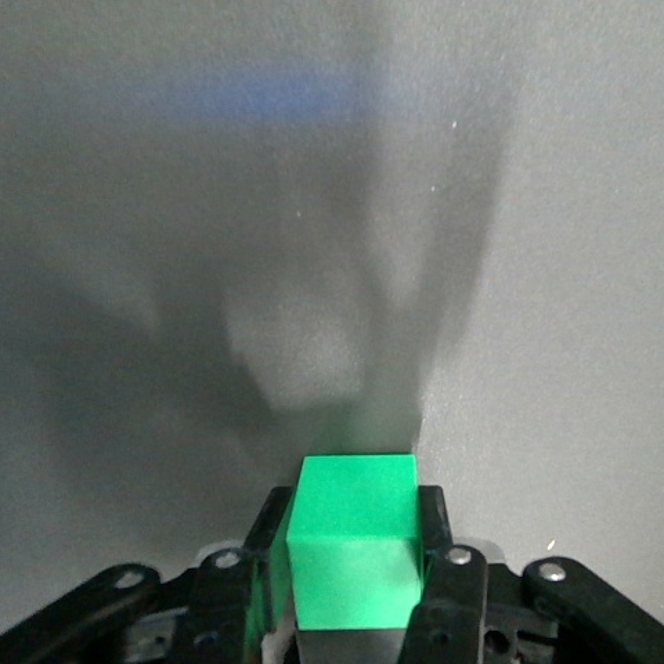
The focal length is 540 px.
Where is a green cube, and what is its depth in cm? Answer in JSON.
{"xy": [354, 531], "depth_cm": 13.7}
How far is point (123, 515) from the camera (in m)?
0.169
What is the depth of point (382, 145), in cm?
12.8
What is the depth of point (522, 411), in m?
0.170
